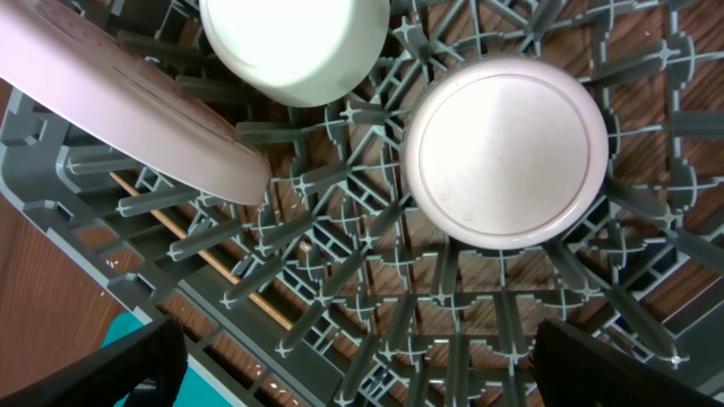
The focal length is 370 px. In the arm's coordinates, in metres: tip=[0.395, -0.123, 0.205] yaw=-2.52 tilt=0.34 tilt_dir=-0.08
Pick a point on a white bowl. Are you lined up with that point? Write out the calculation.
White bowl: pixel (506, 152)
Going straight down, the gripper lands at: (428, 196)
Offset right in the picture: about 0.045 m
Offset up in the picture: about 0.042 m
Picture right, in the arm's axes = (cos(yaw), sin(yaw)) = (cos(-2.52), sin(-2.52)) = (-0.813, -0.582)
Picture up, in the arm's axes = (-sin(yaw), cos(yaw)) = (0.582, -0.813)
Move = offset right * picture right + offset up * picture up = 0.045 * (-0.813, -0.582) + 0.042 * (0.582, -0.813) = (-0.012, -0.060) m
Target = tip + move = (0.395, -0.123) + (-0.012, -0.060) = (0.383, -0.183) m
Length of the move = sqrt((-0.012)^2 + (-0.060)^2) = 0.061 m
Lined up (within 0.02 m)? 0.061 >= 0.02, so no
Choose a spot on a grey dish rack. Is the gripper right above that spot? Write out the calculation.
Grey dish rack: pixel (59, 185)
Going straight down, the gripper lands at: (428, 196)
Offset right in the picture: about -0.308 m
Offset up in the picture: about 0.001 m
Picture right, in the arm's axes = (cos(yaw), sin(yaw)) = (cos(-2.52), sin(-2.52)) = (-0.813, -0.582)
Picture up, in the arm's axes = (-sin(yaw), cos(yaw)) = (0.582, -0.813)
Move = offset right * picture right + offset up * picture up = -0.308 * (-0.813, -0.582) + 0.001 * (0.582, -0.813) = (0.251, 0.178) m
Target = tip + move = (0.395, -0.123) + (0.251, 0.178) = (0.646, 0.055) m
Length of the move = sqrt(0.251^2 + 0.178^2) = 0.308 m
Lined up (within 0.02 m)? 0.308 >= 0.02, so no
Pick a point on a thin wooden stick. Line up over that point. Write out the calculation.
Thin wooden stick: pixel (164, 219)
Going straight down, the gripper lands at: (428, 196)
Offset right in the picture: about -0.245 m
Offset up in the picture: about -0.036 m
Picture right, in the arm's axes = (cos(yaw), sin(yaw)) = (cos(-2.52), sin(-2.52)) = (-0.813, -0.582)
Picture up, in the arm's axes = (-sin(yaw), cos(yaw)) = (0.582, -0.813)
Move = offset right * picture right + offset up * picture up = -0.245 * (-0.813, -0.582) + (-0.036) * (0.582, -0.813) = (0.178, 0.172) m
Target = tip + move = (0.395, -0.123) + (0.178, 0.172) = (0.573, 0.049) m
Length of the move = sqrt(0.178^2 + 0.172^2) = 0.248 m
Lined up before the move (within 0.02 m)? 0.248 >= 0.02, so no
